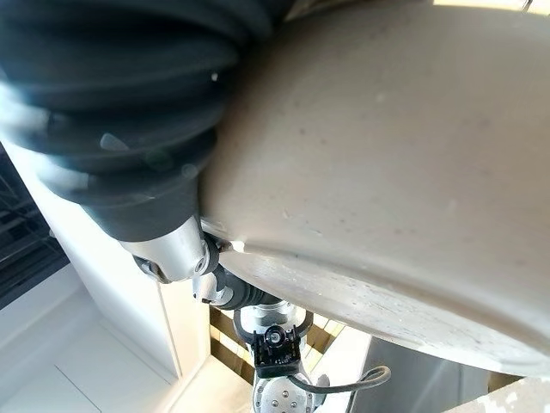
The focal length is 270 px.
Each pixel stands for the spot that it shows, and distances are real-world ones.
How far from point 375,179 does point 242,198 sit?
37 mm

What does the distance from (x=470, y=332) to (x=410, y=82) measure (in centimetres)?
7.4

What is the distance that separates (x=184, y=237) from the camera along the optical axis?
0.316ft

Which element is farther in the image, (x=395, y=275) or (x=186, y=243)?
(x=186, y=243)

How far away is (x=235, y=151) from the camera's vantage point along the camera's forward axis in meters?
0.073

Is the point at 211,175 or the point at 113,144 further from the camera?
the point at 211,175

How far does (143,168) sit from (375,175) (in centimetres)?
5.2

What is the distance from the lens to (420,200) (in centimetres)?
5.8

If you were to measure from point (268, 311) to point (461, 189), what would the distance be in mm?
312

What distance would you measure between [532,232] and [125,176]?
0.279ft

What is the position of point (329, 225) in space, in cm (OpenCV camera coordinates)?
(1.7, 0.2, 7.2)

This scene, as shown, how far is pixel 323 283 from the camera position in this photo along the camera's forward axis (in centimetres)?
10.3

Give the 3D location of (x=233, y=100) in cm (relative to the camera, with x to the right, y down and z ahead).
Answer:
(-0.7, -2.8, 6.5)

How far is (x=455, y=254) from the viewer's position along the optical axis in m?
0.060

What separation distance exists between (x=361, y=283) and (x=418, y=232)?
0.026m

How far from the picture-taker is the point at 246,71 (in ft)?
0.200

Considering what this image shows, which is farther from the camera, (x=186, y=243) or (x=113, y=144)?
(x=186, y=243)

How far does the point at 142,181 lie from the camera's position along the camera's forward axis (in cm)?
6.2

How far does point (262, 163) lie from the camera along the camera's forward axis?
71 millimetres

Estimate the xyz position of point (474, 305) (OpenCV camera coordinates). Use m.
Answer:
(0.052, 0.022, 0.067)

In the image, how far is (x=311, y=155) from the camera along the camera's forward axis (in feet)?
0.219
